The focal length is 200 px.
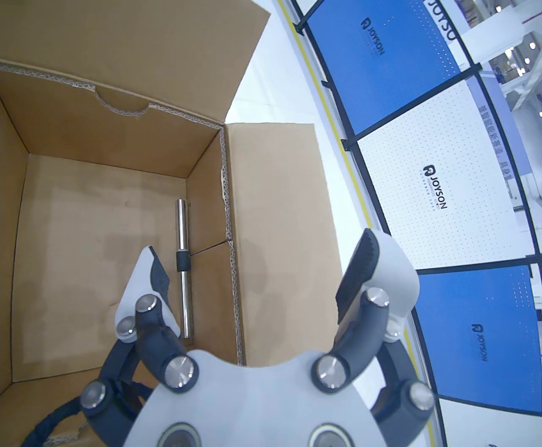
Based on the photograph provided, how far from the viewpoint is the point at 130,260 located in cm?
30.3

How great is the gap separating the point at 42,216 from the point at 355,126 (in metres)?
2.468

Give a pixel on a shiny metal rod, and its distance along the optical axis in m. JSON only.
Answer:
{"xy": [183, 254], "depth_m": 0.328}

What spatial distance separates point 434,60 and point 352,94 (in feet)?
2.399

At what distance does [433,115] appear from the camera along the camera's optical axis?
1.556 metres

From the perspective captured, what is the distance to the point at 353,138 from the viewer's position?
7.008ft

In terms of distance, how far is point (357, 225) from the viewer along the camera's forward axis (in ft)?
6.317

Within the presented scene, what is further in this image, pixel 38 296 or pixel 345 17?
pixel 345 17

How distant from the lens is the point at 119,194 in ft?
1.022

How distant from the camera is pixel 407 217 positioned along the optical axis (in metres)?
1.919

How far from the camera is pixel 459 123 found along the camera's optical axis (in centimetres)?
144.2

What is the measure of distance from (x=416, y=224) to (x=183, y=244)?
7.383 ft

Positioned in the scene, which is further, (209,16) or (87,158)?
(87,158)

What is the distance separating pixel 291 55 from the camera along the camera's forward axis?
6.321 feet

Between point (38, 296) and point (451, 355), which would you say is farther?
point (451, 355)

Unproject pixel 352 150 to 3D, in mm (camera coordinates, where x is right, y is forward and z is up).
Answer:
(1046, 2183, 825)

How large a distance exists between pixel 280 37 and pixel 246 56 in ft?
7.951

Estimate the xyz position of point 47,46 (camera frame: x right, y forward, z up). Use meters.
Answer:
(-0.180, 0.153, 0.157)
